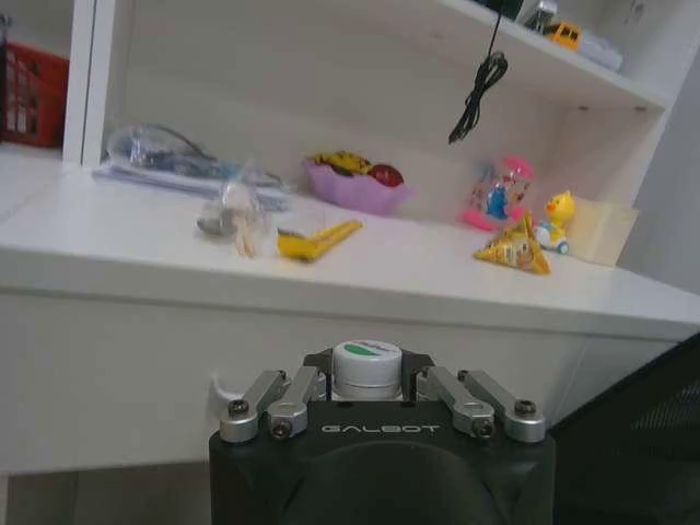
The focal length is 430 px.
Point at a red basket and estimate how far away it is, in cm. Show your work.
Position in the image: (37, 76)
Edges: (34, 144), (37, 51)
Size in pixels = √((37 − 34)² + (144 − 51)²) = 93 px
Actual size ≈ 12.0 cm
Depth = focal length × actual size ÷ size in pixels = 430 × 12.0 ÷ 93 = 55.5 cm
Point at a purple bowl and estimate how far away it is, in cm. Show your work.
Position in the image: (358, 191)
Edges: (310, 180), (400, 202)
Size in pixels = √((400 − 310)² + (202 − 180)²) = 93 px
Actual size ≈ 16.2 cm
Depth = focal length × actual size ÷ size in pixels = 430 × 16.2 ÷ 93 = 74.9 cm
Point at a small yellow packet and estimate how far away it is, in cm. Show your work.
Position in the image: (514, 248)
Edges: (488, 261), (539, 242)
Size in pixels = √((539 − 488)² + (261 − 242)²) = 54 px
Actual size ≈ 6.7 cm
Depth = focal length × actual size ÷ size in pixels = 430 × 6.7 ÷ 54 = 53.4 cm
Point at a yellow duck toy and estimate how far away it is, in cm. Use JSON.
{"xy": [550, 234], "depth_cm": 87.4}
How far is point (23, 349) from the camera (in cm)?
24.3
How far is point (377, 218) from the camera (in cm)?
71.5
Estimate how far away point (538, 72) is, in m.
0.821
